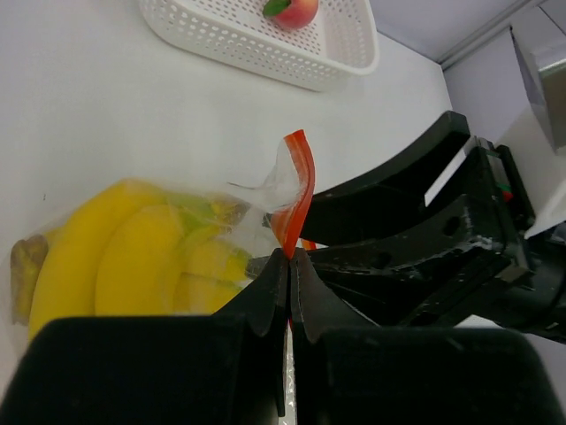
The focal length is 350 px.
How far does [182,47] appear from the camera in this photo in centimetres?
42.3

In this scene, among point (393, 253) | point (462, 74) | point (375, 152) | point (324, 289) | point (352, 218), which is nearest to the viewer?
point (324, 289)

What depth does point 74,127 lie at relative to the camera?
335 millimetres

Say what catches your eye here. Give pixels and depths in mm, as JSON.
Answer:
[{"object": "zip-top bag", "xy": [256, 190], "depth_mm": 417}]

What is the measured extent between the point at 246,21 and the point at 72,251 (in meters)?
0.416

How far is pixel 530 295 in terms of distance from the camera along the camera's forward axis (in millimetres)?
151

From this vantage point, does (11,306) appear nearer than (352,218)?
No

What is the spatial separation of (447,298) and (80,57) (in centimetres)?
40.9

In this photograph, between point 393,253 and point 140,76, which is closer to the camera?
point 393,253

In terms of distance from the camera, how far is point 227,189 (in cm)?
40.4

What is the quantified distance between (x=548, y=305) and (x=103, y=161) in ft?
1.196

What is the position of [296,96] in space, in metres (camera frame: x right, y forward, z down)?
(0.014, 0.519, -0.176)

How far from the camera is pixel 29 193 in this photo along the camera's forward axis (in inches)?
11.76

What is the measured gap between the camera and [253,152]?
1.456ft

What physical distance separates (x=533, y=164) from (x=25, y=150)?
377 mm

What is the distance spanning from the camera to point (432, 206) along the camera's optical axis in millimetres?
178

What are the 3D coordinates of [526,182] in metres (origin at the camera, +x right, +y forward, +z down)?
(0.097, 0.138, -0.012)

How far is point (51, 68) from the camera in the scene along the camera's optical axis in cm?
33.9
